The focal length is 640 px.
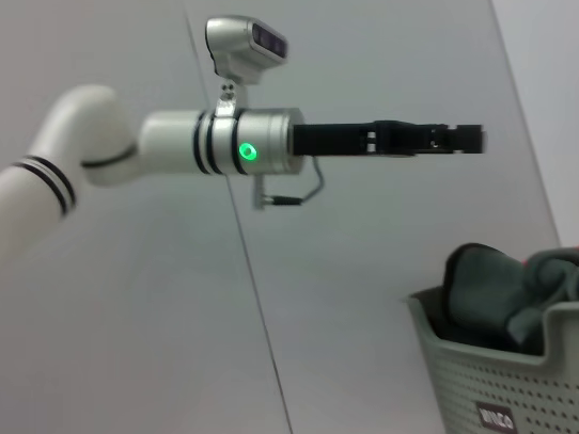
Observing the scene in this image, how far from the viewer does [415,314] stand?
589 mm

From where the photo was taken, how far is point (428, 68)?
2.563ft

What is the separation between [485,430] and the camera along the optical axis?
0.504 meters

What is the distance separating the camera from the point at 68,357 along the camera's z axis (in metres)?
0.705

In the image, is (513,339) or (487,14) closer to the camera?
(513,339)

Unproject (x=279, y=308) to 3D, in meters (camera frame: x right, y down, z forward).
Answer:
(-0.012, 0.105, 0.739)

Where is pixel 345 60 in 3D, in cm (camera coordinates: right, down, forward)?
(6.7, -18.7, 76.7)

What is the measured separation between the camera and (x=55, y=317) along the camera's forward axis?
27.77 inches

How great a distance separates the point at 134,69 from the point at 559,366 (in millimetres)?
542

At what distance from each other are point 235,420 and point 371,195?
0.298m

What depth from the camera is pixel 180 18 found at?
74.2 cm

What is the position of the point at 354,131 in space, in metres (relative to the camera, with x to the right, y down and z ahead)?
(0.049, -0.065, 0.486)

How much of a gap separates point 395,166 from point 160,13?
323mm

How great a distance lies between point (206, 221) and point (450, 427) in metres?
0.336

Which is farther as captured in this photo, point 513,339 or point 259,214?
point 259,214

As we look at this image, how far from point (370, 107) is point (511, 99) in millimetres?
180

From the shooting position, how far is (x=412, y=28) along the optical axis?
78.1 centimetres

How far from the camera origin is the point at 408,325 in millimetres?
758

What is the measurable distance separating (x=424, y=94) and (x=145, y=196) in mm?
351

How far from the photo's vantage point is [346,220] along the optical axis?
0.755 metres
